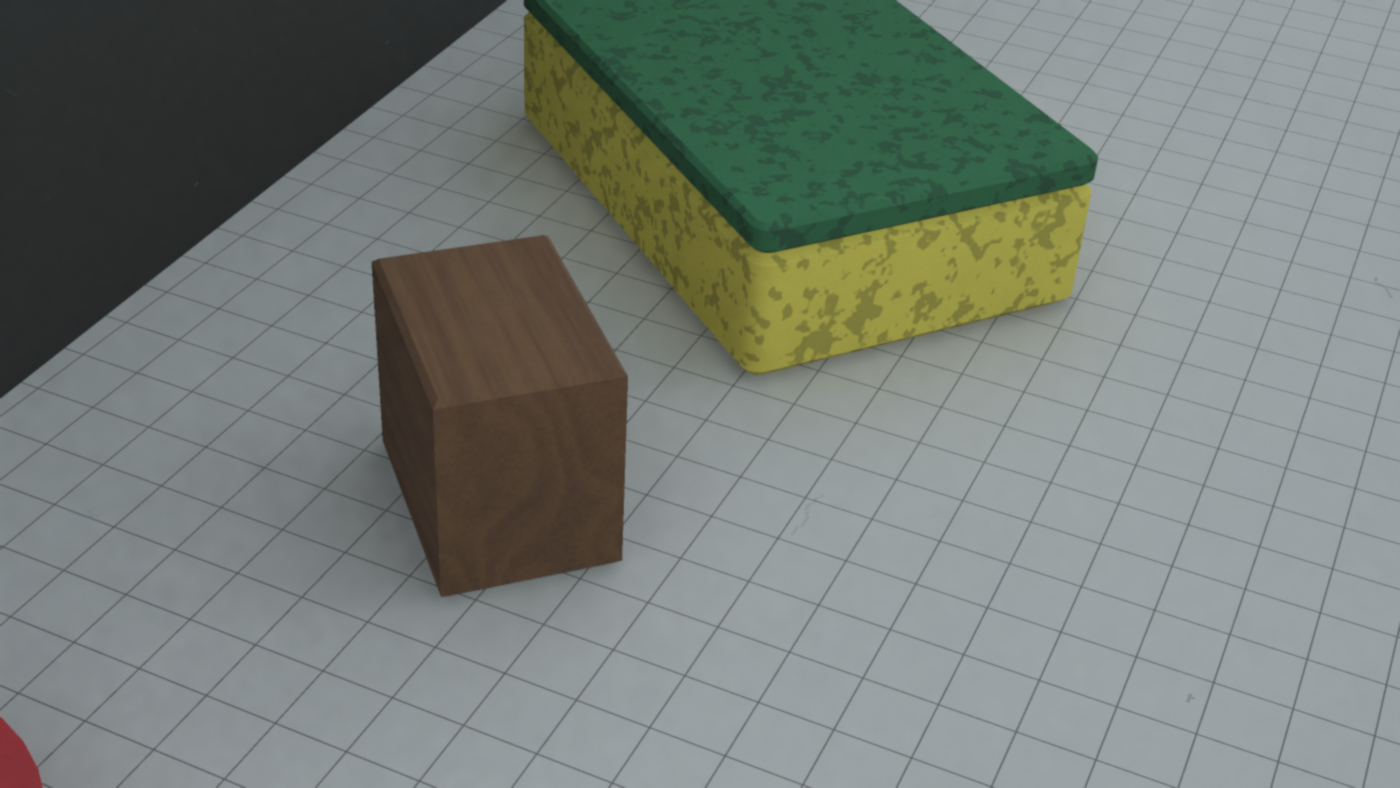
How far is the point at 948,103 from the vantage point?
0.357 m

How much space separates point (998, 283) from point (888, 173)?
1.29 inches

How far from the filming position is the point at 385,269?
0.290 meters

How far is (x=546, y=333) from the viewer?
27.8 cm

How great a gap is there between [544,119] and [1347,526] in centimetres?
18.5

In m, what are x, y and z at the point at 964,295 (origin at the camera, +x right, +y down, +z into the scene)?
(0.049, -0.018, 0.347)

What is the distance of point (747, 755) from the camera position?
0.262 metres

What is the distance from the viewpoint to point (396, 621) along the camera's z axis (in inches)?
11.03

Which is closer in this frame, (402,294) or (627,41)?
(402,294)

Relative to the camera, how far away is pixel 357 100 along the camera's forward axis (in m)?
0.407

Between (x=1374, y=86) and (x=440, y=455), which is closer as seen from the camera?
(x=440, y=455)

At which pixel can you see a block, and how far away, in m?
[500, 412], 0.267 m

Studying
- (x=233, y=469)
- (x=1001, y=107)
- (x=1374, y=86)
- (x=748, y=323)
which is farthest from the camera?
(x=1374, y=86)

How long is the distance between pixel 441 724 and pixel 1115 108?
0.242 metres

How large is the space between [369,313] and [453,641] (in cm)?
9.0

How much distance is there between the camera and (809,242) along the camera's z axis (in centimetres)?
32.2

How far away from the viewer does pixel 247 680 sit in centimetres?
26.9

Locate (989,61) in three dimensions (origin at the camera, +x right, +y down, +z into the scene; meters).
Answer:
(0.069, -0.080, 0.448)
